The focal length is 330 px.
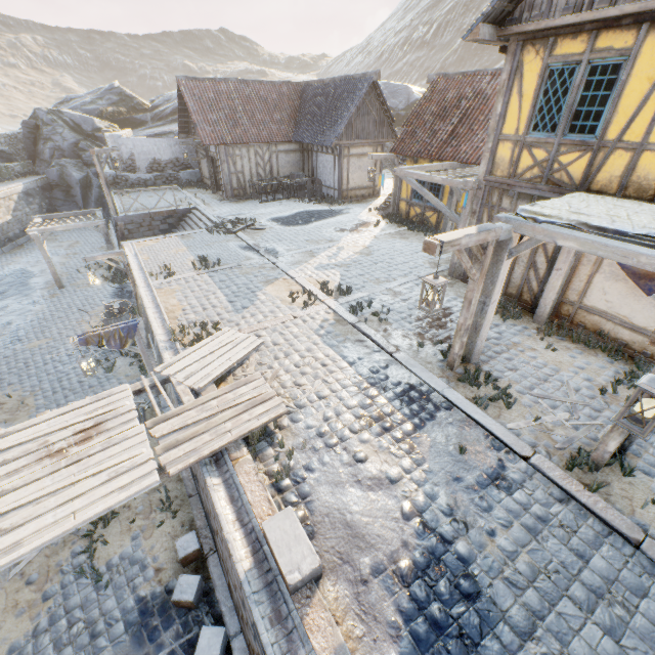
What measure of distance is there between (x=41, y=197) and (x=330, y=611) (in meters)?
33.5

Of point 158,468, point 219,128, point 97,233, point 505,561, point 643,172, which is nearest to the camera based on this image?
point 505,561

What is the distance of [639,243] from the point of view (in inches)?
178

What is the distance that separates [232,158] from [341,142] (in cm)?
630

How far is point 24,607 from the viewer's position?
6180mm

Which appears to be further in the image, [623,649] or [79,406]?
[79,406]

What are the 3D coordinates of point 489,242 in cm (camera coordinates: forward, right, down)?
(531, 263, -139)

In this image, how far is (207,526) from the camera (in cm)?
702

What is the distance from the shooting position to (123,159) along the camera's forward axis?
2153cm

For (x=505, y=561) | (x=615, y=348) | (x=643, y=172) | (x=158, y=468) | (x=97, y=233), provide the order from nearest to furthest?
(x=505, y=561), (x=158, y=468), (x=643, y=172), (x=615, y=348), (x=97, y=233)

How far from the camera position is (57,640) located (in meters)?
5.80

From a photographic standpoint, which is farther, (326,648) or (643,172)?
(643,172)

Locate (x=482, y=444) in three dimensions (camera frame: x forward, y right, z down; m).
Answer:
(5.34, 2.53, 1.91)

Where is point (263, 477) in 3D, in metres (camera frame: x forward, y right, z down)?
(4.86, -0.95, 2.22)

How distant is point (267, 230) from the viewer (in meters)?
14.8

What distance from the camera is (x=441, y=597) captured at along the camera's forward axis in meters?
3.67

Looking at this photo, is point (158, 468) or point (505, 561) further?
point (158, 468)

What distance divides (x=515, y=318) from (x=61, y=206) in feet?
107

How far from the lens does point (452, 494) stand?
4645mm

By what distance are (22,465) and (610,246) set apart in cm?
878

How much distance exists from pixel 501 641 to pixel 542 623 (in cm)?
52

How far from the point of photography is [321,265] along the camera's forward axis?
1147cm

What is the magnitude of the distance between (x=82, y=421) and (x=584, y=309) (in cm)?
1052
